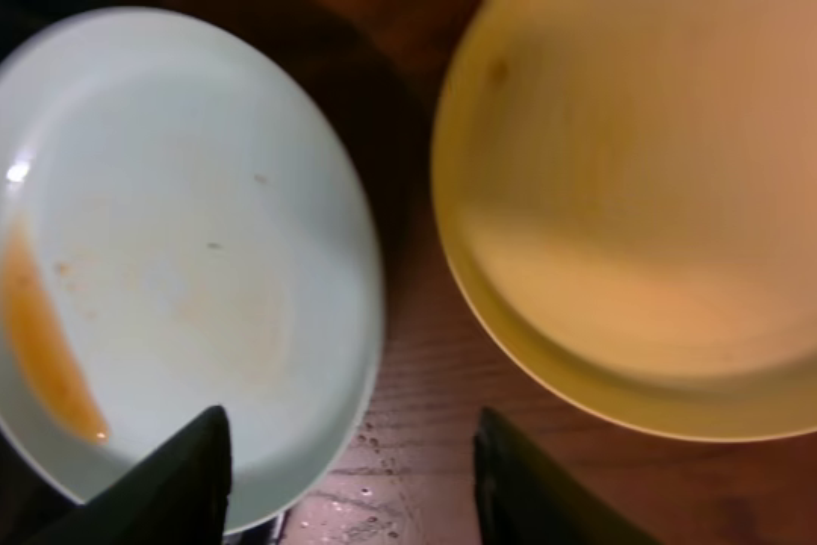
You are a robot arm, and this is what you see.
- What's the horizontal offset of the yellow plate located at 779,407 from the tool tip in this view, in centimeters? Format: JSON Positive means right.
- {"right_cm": 14.7}
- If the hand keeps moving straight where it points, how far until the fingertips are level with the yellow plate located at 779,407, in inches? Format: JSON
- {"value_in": 2.4}
